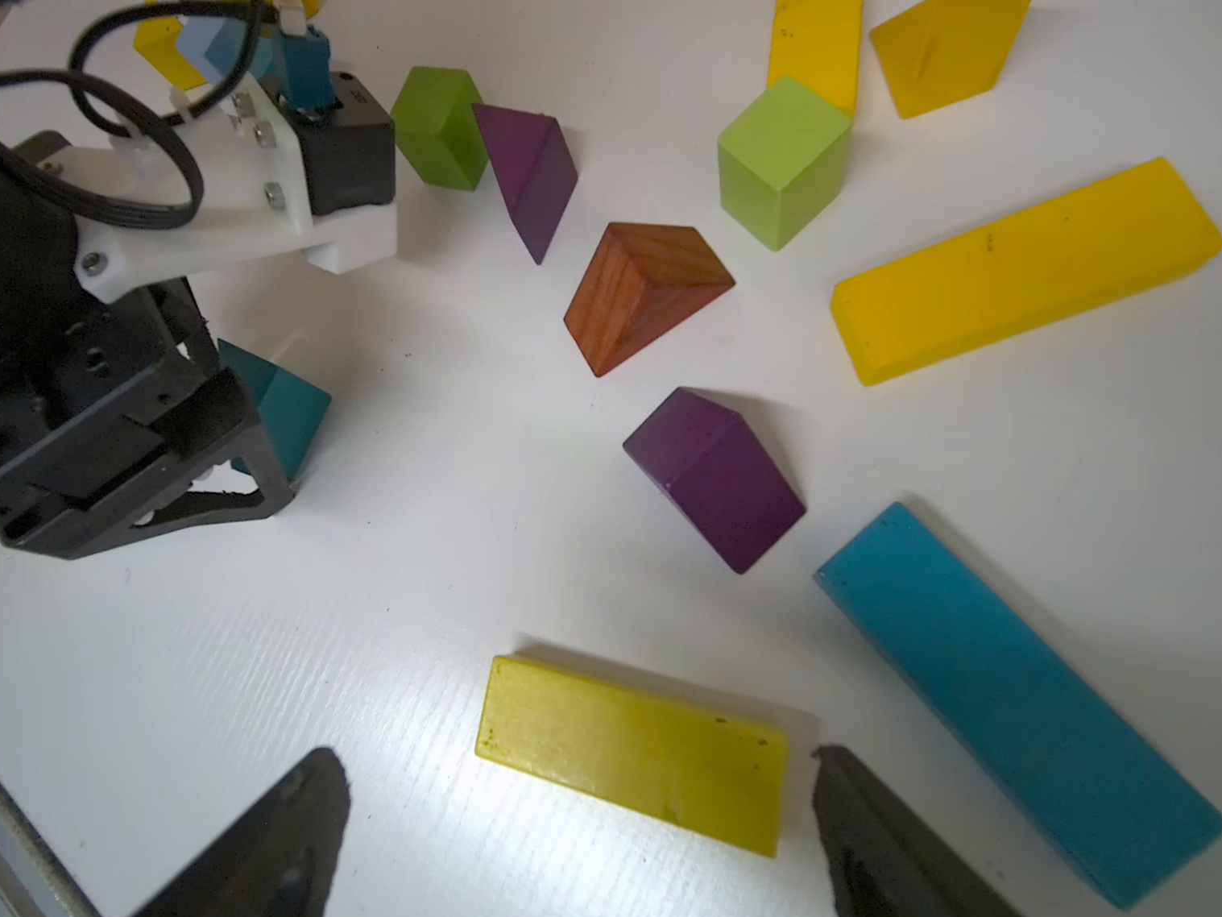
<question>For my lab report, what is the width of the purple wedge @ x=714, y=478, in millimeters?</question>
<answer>30 millimeters.</answer>
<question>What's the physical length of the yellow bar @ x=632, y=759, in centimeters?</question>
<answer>8.8 centimeters.</answer>
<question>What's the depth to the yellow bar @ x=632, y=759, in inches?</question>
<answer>6.1 inches.</answer>
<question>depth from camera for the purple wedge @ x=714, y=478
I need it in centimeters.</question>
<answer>15.7 centimeters.</answer>
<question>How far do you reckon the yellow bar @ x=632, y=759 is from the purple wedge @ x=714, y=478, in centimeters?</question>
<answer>7.9 centimeters.</answer>
